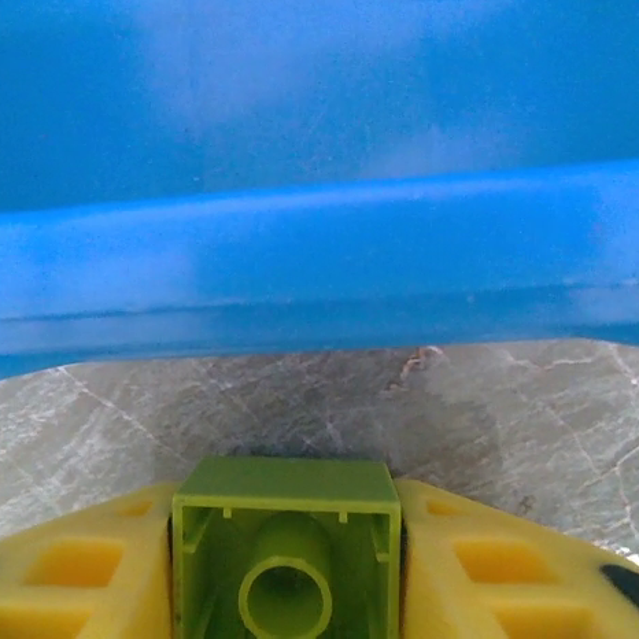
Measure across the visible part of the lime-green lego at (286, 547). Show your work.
Real size ≈ 3.2 cm
Edge pixels: (173, 547), (399, 547)
Apparent size = 399 - 173 = 226 px
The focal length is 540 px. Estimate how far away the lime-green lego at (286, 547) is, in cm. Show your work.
Depth = focal length · real size / apparent size = 540 · 3.2 / 226 = 7.6 cm
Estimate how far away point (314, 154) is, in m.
0.09
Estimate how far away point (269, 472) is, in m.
0.09
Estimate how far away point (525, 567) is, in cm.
7.0
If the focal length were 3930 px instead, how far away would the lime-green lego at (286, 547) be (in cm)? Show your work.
Depth = focal length · real size / apparent size = 3930 · 3.2 / 226 = 55.6 cm
